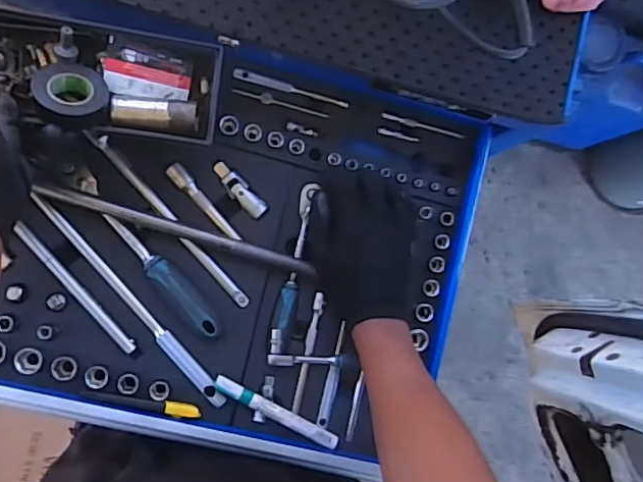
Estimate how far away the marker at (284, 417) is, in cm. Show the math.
Edge pixels: (214, 380), (338, 445)
True size across the view ≈ 14.5 cm
Apparent size = √((338 - 214)² + (445 - 380)²) = 140 px
Focal length ≈ 570 px
Distance from the camera = focal length · true size / apparent size = 570 · 14.5 / 140 = 59.0 cm
